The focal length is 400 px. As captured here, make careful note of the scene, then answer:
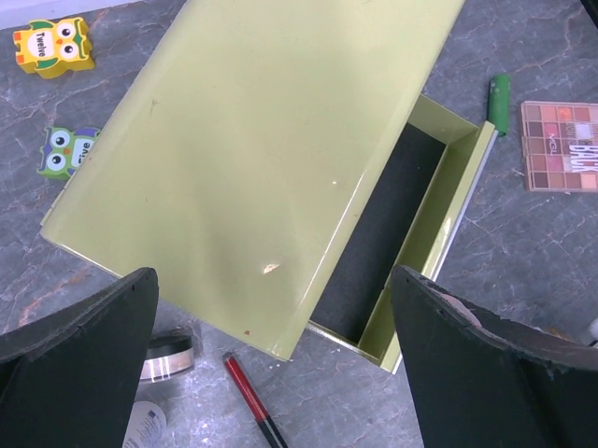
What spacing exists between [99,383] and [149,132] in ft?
0.471

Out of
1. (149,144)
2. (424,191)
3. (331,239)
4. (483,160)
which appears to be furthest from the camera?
(424,191)

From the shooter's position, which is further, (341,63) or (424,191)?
(424,191)

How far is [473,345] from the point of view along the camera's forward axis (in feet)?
0.291

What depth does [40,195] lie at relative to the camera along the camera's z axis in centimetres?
38.2

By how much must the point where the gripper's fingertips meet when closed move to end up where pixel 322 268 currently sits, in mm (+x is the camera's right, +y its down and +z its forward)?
(23, 6, 79)

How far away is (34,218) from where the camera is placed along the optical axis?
378 mm

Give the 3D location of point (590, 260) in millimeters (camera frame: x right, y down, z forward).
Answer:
(311, 40, 447)

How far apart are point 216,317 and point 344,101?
0.143 meters

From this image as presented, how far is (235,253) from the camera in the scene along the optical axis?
21.4 centimetres

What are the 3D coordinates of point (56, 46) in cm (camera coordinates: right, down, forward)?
(-24.3, -17.8, 38.8)

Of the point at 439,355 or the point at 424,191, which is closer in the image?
the point at 439,355

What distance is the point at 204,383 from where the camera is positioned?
1.235ft

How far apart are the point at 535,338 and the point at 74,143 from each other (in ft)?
1.335

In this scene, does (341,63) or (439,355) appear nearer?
(439,355)

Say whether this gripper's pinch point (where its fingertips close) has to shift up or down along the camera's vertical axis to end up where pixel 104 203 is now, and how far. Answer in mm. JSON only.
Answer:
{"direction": "up", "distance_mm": 29}

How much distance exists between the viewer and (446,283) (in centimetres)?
42.2

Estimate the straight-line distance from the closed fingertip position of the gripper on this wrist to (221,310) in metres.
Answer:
0.072

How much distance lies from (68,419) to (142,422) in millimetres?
293

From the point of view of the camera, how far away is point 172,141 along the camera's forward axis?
0.684 ft

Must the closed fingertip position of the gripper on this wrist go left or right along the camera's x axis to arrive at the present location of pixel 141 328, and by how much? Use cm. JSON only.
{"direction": "left", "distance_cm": 4.1}

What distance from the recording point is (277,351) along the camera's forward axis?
0.711 feet

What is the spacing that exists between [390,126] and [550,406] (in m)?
0.203

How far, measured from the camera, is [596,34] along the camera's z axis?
1.618 feet

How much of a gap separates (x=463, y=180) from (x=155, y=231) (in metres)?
0.276

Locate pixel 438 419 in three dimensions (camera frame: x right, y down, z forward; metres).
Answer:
(0.036, 0.051, 0.107)

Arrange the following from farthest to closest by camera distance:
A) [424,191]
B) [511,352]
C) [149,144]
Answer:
1. [424,191]
2. [149,144]
3. [511,352]
